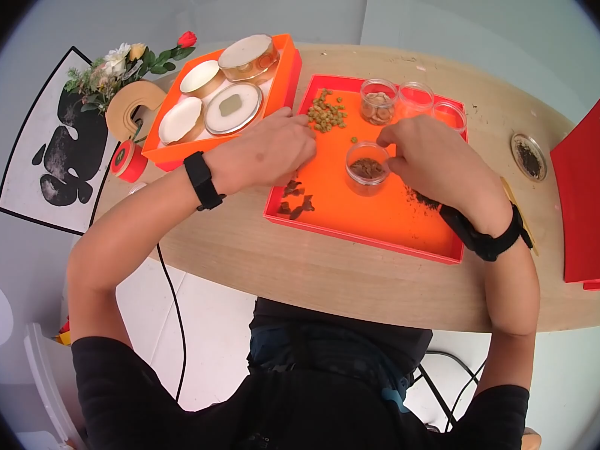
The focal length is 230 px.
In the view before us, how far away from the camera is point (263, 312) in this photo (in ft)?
1.931

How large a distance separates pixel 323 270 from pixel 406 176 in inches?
7.31

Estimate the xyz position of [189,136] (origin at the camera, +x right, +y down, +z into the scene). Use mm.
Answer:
(-210, -167, 379)

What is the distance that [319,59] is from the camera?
44.4 cm

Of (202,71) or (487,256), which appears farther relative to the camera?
(202,71)

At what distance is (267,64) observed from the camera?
353 millimetres

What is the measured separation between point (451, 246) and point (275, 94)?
14.54 inches

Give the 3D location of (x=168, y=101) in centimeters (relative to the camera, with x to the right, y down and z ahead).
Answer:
(-30.1, -28.3, 40.8)

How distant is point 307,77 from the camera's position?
434 millimetres

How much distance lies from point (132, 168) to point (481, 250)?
71.5 cm

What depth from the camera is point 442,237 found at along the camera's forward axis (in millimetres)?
304

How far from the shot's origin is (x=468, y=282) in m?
0.284

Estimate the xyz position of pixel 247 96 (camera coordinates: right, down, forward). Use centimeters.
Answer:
(-9.1, -21.9, 34.4)

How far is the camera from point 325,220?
0.350 metres

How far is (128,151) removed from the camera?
435mm

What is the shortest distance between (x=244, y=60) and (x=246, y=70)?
0.022 metres

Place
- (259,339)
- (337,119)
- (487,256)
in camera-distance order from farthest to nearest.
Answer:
(259,339), (337,119), (487,256)

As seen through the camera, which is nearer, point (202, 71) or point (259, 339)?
point (202, 71)

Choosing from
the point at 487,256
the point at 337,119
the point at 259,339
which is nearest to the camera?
the point at 487,256

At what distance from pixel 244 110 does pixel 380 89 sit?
0.246 m

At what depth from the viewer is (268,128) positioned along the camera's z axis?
10.56 inches

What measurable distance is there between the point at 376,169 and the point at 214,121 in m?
0.279
